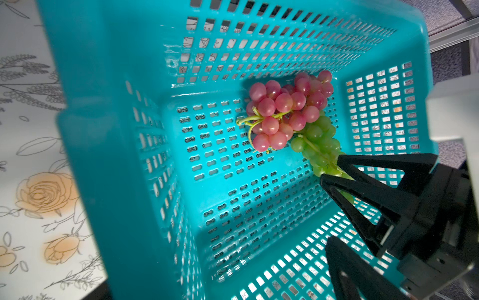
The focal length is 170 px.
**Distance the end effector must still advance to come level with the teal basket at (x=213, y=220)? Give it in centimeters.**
About 6.4 cm.

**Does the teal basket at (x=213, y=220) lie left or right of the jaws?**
Left.

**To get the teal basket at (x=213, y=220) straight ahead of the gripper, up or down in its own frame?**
Down.

